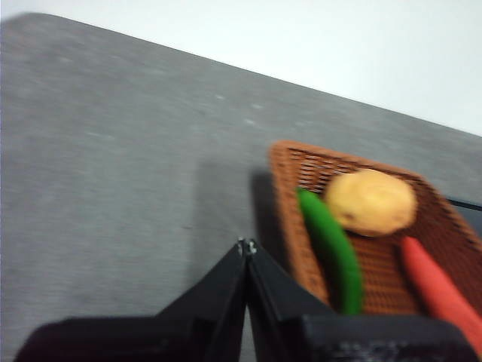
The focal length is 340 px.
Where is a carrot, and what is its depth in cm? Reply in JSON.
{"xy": [440, 289], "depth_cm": 28.0}
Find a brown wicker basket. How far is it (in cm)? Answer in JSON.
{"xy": [301, 161], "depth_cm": 37.2}
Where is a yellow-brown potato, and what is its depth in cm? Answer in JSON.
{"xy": [370, 202], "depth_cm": 31.8}
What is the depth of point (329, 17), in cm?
71.4
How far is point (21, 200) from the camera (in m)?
0.27
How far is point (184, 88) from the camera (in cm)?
56.8
